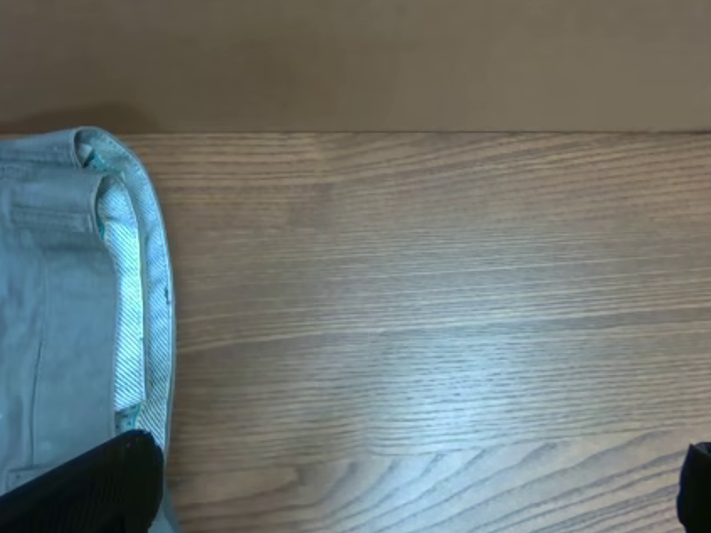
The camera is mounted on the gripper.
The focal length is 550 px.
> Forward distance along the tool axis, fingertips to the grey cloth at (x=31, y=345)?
18.2 centimetres.
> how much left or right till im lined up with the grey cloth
Left 22.1 centimetres.
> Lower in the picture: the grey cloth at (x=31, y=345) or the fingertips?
The fingertips.
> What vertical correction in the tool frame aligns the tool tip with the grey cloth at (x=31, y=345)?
Down 10.0 centimetres.
